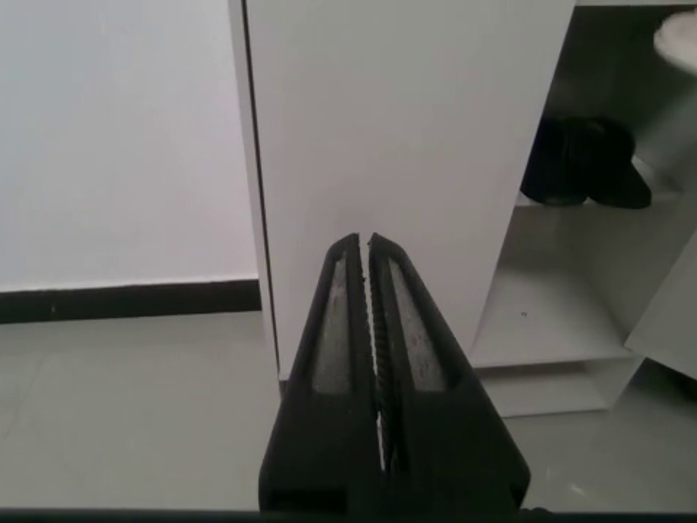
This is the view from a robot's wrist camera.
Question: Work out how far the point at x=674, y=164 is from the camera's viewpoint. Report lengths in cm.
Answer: Approximately 53.4 centimeters.

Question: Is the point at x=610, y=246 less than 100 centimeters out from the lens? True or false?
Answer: True.

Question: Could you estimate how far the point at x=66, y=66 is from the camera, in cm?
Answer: Approximately 53.4 centimeters.

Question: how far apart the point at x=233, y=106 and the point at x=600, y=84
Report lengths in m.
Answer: Approximately 0.470 meters.

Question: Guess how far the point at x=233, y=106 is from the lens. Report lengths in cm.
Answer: Approximately 58.4 centimeters.

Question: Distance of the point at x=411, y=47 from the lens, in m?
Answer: Approximately 0.331 meters.

